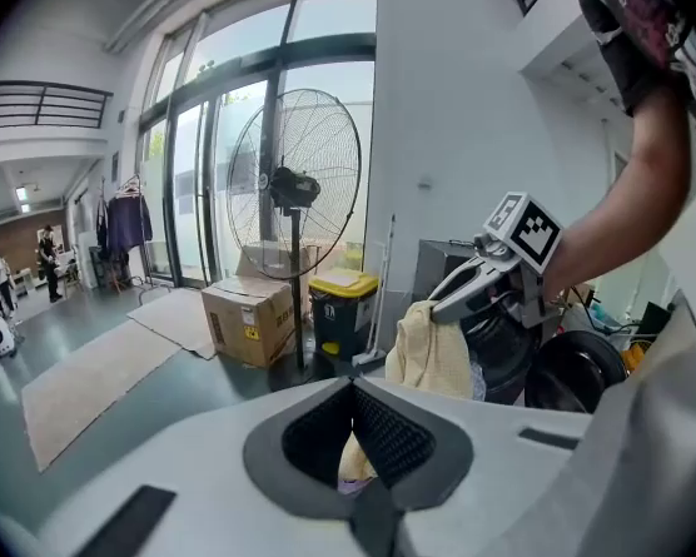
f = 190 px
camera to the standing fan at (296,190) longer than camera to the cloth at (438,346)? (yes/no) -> Yes
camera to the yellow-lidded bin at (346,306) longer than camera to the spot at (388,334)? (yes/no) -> No
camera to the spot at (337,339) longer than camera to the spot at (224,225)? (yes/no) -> No
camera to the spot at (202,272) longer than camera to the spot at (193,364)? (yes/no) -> Yes
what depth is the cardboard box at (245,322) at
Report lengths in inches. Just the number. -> 38.4
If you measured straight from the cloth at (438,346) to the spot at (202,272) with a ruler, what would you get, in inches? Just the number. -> 102.5
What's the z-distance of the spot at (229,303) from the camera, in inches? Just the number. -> 37.9
